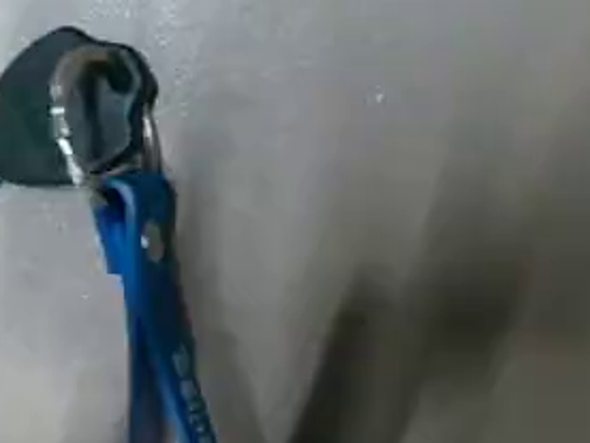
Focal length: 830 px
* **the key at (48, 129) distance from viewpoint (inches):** 6
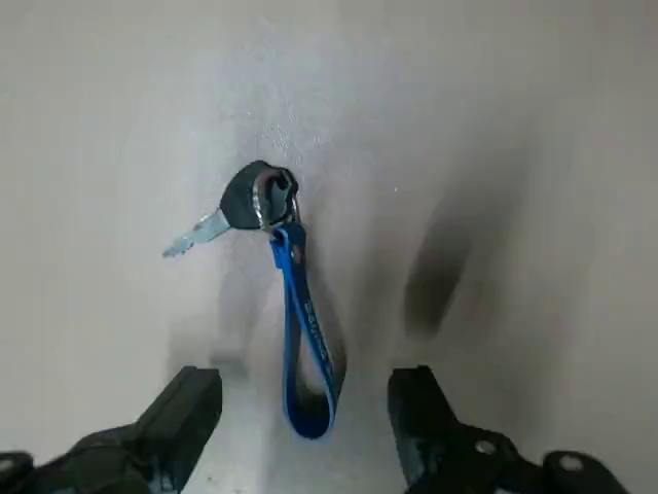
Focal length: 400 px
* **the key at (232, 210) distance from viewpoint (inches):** 7
